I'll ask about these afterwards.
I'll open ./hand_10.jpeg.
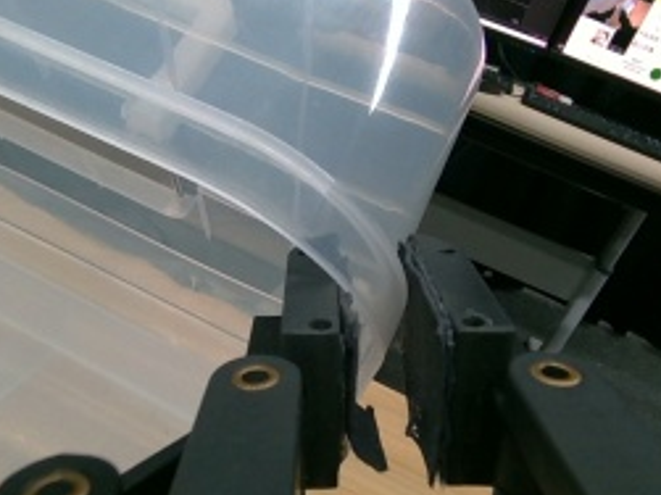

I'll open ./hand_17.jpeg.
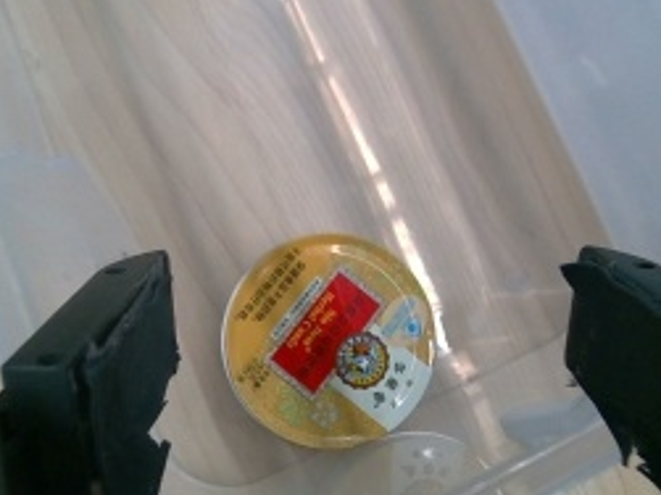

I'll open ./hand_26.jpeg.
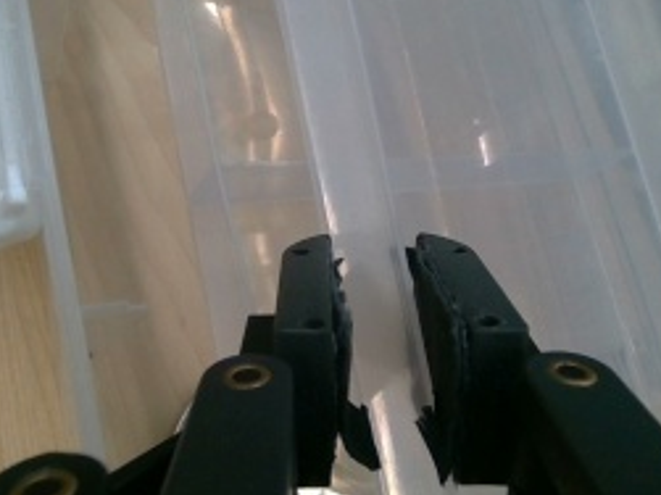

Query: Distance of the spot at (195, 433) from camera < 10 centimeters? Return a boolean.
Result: True
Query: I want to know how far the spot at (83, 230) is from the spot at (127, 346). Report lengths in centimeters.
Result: 5.2 centimeters
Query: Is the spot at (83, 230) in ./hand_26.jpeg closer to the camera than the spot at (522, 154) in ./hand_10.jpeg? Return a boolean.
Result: True
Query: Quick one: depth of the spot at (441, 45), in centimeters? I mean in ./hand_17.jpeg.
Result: 24.1 centimeters
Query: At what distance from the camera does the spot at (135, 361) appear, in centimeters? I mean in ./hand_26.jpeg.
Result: 23.2 centimeters
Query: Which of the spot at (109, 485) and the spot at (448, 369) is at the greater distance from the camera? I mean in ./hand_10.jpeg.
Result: The spot at (448, 369)
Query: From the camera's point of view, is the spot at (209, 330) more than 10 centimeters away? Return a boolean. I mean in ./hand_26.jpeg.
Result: True
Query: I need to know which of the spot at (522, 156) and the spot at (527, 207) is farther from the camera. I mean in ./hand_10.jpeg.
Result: The spot at (527, 207)
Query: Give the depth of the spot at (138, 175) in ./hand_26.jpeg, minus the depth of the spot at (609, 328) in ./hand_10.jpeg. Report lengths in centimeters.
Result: -181.4 centimeters
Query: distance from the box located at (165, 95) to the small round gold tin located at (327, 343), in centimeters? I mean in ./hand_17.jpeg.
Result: 11.3 centimeters
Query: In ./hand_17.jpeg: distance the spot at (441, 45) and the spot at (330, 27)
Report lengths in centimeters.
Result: 4.8 centimeters
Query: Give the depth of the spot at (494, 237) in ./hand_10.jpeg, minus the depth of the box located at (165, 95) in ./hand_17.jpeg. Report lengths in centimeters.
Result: 141.3 centimeters
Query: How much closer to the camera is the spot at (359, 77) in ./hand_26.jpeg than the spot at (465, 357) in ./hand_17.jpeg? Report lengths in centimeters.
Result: 7.1 centimeters
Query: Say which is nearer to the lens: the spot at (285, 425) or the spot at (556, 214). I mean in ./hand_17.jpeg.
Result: The spot at (285, 425)
